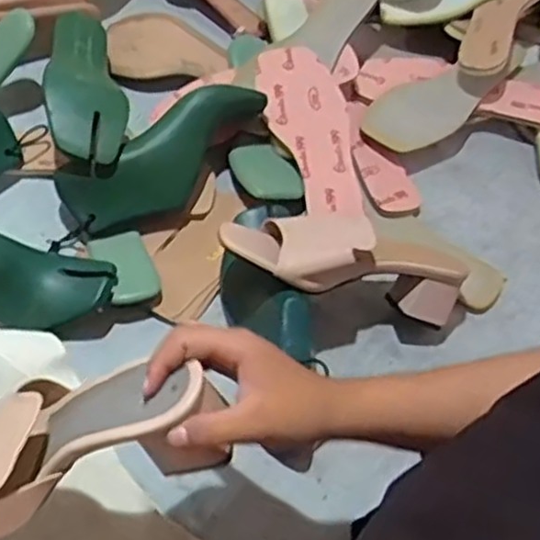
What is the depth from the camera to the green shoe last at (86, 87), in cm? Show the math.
Opposite edges: (72, 11), (98, 165)
Real size parallel to the image plane ≈ 16.2 cm
Size in pixels = √((98 - 72)² + (165 - 11)²) = 156 px
Focal length ≈ 730 px
Depth = focal length × real size / size in pixels = 730 × 16.2 / 156 = 75.8 cm
